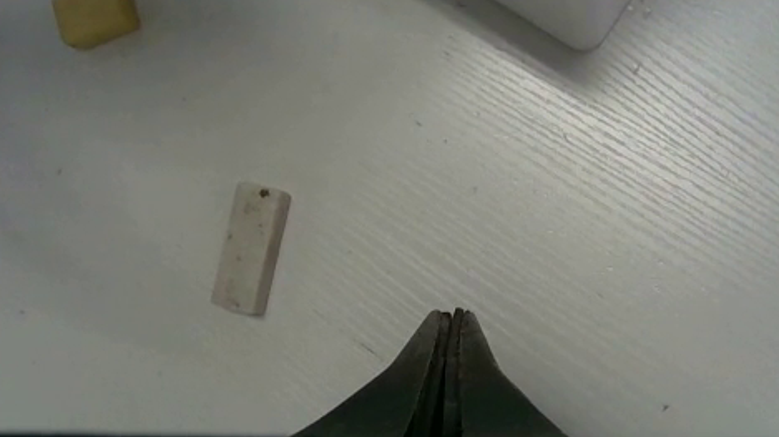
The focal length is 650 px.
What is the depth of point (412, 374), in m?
0.104
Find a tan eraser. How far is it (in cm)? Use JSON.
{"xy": [97, 12], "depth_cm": 28.7}
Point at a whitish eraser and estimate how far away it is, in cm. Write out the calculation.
Position in the image: (251, 250)
Edges: (236, 313), (265, 186)
Size in pixels = √((265 − 236)² + (313 − 186)²) = 130 px
True size ≈ 5.5 cm
Distance = focal length × true size ÷ size in pixels = 650 × 5.5 ÷ 130 = 27.5 cm
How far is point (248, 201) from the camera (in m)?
0.275
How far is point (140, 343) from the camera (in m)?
0.296
